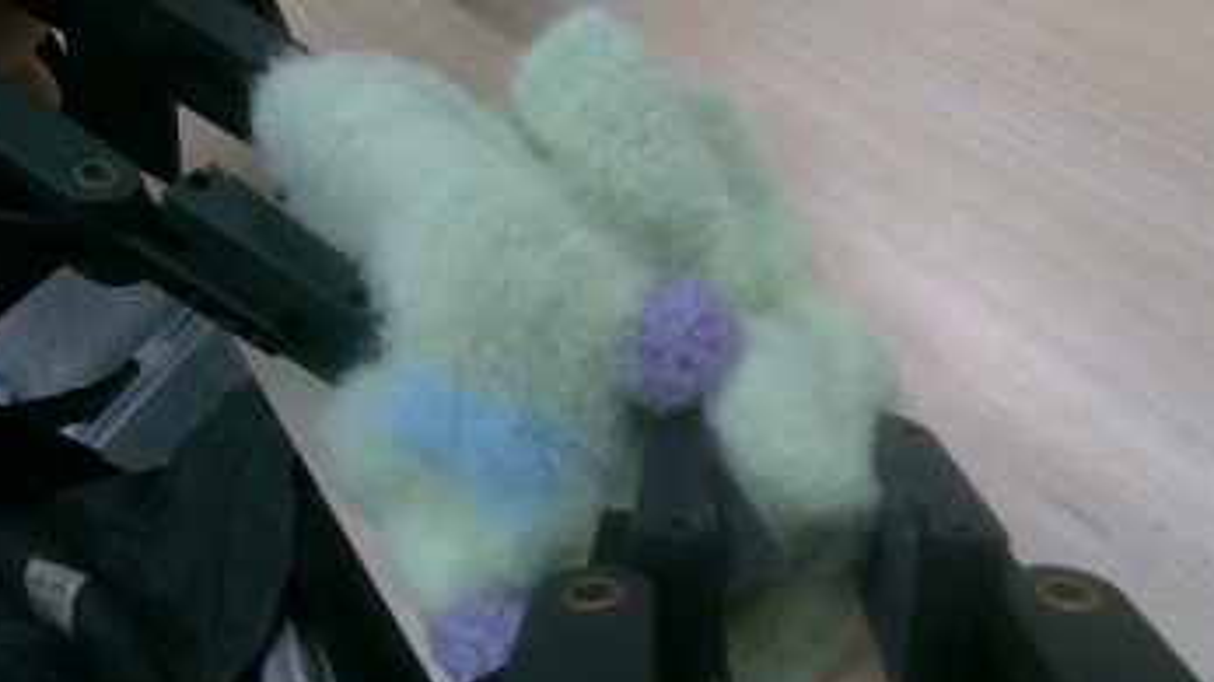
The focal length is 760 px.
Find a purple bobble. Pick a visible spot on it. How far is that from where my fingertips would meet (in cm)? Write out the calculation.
Where the fingertips would meet: at (772, 463), depth ≈ 11.2 cm
Purple bobble: at (683, 337), depth ≈ 8.7 cm
Ahead = object depth - fingertip depth = 8.7 - 11.2 = -2.5 cm
Right of the fingertips ≈ -1.2 cm
Down from the fingertips ≈ -1.6 cm
Total distance = sqrt(ahead^2 + right^2 + down^2) = sqrt((-2.5)^2 + (-1.2)^2 + (-1.6)^2) = 3.2 cm
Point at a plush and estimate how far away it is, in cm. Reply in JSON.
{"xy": [568, 232], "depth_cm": 9.3}
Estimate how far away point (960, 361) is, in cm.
12.2
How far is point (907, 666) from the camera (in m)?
0.074
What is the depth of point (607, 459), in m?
0.089
